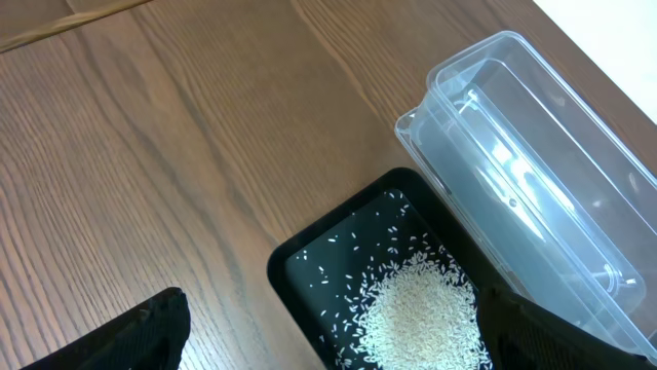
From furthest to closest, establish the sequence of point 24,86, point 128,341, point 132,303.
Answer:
point 24,86 > point 132,303 > point 128,341

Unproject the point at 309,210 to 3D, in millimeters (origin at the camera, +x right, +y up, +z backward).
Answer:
(-23, -26, -362)

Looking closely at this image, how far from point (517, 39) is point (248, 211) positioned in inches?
13.21

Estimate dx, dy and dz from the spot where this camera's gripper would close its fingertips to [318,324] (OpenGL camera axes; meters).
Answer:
(-0.011, -0.102, -0.230)

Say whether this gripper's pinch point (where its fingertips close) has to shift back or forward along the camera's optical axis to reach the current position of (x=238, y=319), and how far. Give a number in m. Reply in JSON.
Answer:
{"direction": "forward", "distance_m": 0.222}

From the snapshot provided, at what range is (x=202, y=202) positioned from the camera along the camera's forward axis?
349 mm

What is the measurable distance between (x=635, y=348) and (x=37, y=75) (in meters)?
0.649

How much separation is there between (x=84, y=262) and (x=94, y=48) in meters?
0.254

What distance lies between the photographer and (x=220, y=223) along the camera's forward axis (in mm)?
345

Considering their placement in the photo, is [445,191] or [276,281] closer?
[276,281]

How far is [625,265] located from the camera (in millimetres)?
378

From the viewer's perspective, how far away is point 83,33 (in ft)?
1.310

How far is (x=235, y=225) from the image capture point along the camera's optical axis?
346mm

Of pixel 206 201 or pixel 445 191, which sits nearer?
pixel 206 201

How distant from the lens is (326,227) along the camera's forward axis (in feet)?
1.168

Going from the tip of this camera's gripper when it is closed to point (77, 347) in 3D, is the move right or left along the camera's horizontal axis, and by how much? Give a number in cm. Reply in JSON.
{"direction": "left", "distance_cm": 4.7}

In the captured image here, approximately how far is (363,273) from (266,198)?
13.0 centimetres

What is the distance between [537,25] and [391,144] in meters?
0.328

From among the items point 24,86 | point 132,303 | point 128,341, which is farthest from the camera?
point 24,86

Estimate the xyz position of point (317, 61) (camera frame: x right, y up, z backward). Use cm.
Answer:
(-1.7, 16.0, -42.8)

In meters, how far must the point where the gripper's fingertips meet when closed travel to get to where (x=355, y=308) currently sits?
0.257

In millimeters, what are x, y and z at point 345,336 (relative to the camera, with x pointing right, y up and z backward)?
(14, -147, -325)

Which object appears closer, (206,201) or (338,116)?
(206,201)

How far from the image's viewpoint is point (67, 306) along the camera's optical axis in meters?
0.303

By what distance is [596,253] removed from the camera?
388 millimetres

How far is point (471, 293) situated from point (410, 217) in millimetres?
103

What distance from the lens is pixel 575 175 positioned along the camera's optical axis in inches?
14.72
